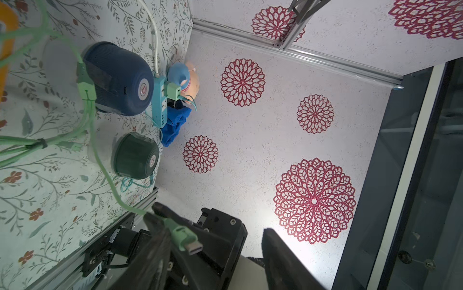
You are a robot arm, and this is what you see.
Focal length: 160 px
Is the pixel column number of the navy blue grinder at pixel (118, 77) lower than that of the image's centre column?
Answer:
yes
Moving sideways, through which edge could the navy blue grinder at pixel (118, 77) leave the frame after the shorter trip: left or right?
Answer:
left
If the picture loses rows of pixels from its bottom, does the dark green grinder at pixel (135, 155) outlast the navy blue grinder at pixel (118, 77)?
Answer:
no
